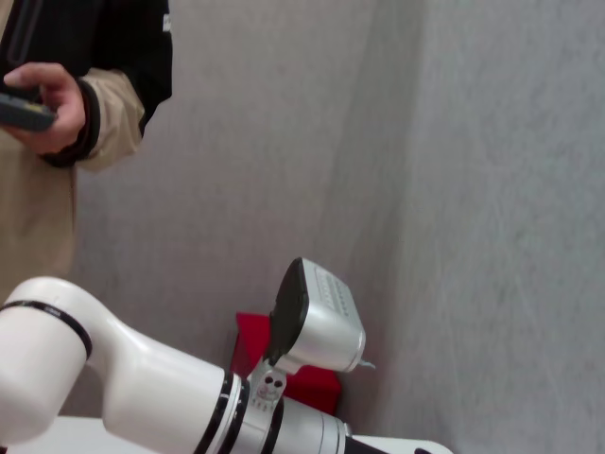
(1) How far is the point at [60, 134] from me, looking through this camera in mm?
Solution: 574 millimeters
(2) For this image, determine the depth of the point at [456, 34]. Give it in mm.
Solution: 1045 millimeters
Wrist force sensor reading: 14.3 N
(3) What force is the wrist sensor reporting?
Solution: 14.3 N
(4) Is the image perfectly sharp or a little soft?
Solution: A little soft
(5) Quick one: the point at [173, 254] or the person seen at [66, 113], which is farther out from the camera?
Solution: The point at [173, 254]
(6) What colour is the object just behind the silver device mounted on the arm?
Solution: Red
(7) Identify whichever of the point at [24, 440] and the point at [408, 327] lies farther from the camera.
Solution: The point at [408, 327]
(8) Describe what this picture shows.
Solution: A white robot arm with a silver camera-like device mounted on it is in front of a plain grey surface, with a red object behind it and a person in a beige and black top holding a dark device at the left edge.
